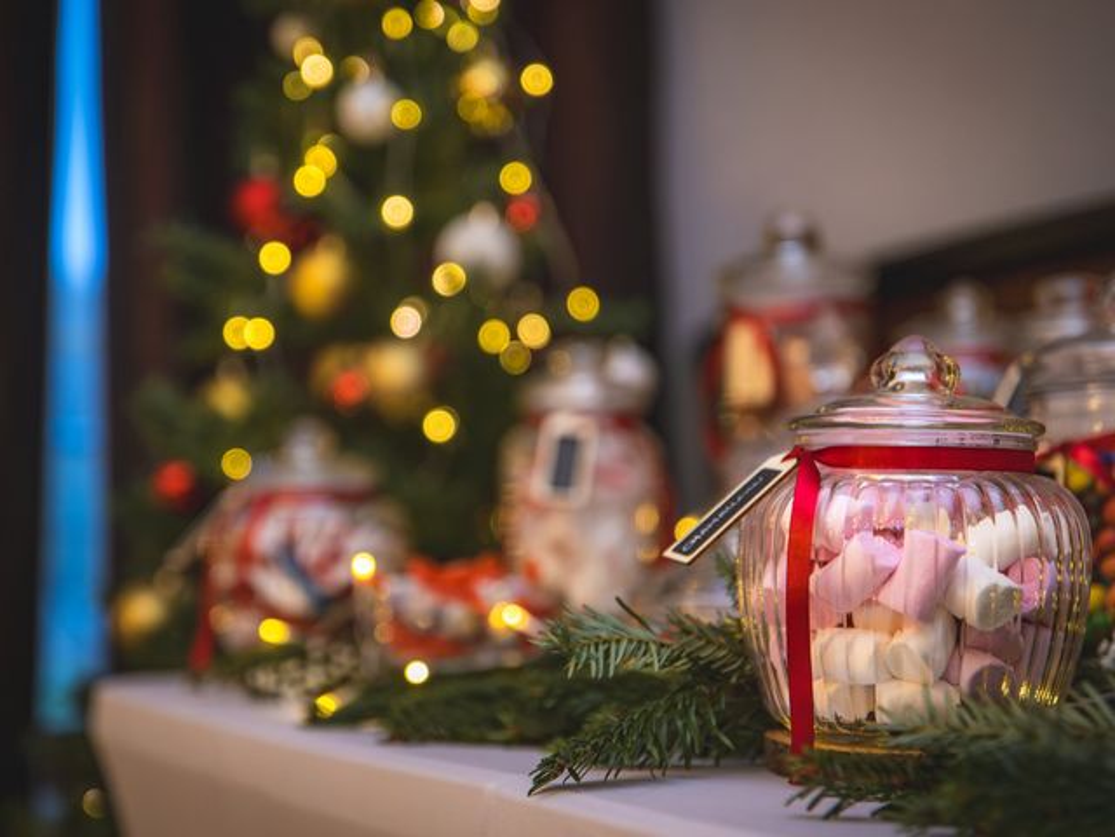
Q1. How wide do my fingers need to spread to hold the marshmallow pile?
Options: 11 centimetres | 19 centimetres
A1. 11 centimetres

Q2. The small black label tag near [730, 510] length?
Options: 6 centimetres | 4 centimetres | 2 centimetres
A2. 6 centimetres

Q3. Next: overall length of the jar lid near [917, 407].
Options: 40 centimetres | 20 centimetres | 10 centimetres
A3. 10 centimetres

